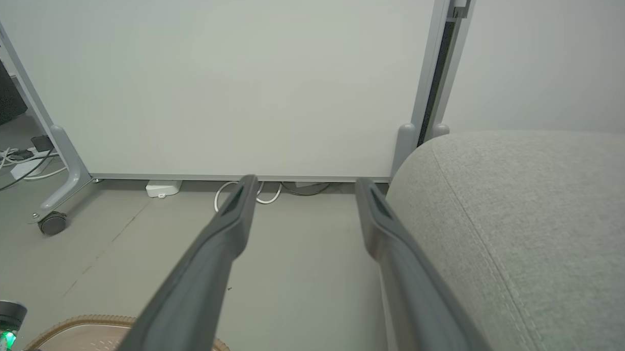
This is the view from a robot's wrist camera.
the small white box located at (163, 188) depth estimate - 0.76 meters
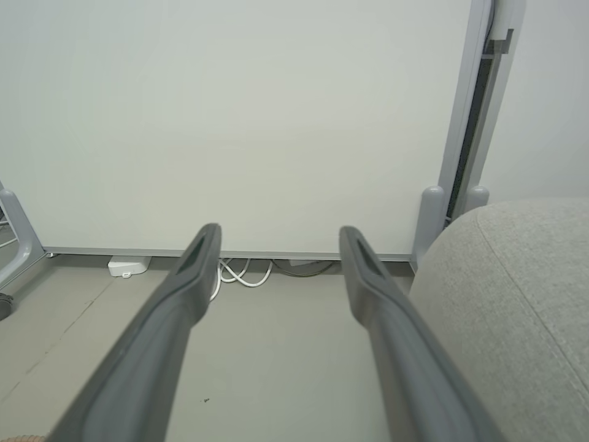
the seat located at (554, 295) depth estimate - 0.20 meters
